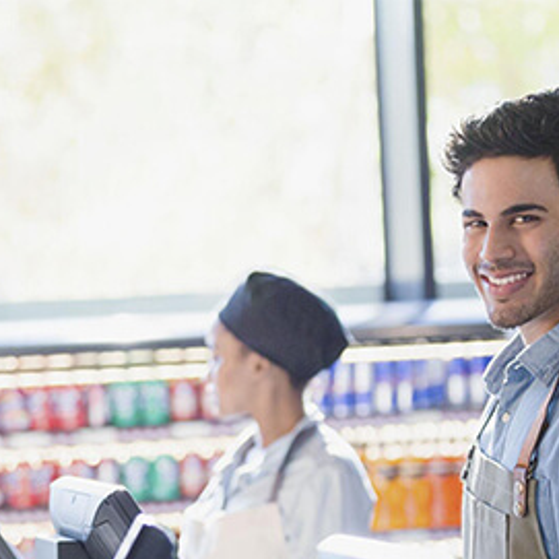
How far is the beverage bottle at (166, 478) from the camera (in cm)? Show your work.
Endpoints: (164, 455), (164, 501)
Real span ≈ 19.0 cm
Apparent span = 501 − 455 = 46 px
Focal length ≈ 1510 px
Distance = focal length × real span / apparent span = 1510 × 19.0 / 46 = 623.7 cm
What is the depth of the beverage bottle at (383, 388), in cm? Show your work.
Endpoints: (383, 362), (383, 414)
Real span ≈ 22.0 cm
Apparent span = 414 − 362 = 52 px
Distance = focal length × real span / apparent span = 1510 × 22.0 / 52 = 638.8 cm
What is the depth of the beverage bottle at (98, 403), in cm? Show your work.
Endpoints: (96, 384), (98, 428)
Real span ≈ 17.7 cm
Apparent span = √((98 − 96)² + (428 − 384)²) = 44 px
Distance = focal length × real span / apparent span = 1510 × 17.7 / 44 = 607.4 cm
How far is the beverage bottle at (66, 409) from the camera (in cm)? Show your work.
Endpoints: (68, 385), (68, 432)
Real span ≈ 18.9 cm
Apparent span = 432 − 385 = 47 px
Distance = focal length × real span / apparent span = 1510 × 18.9 / 47 = 607.2 cm
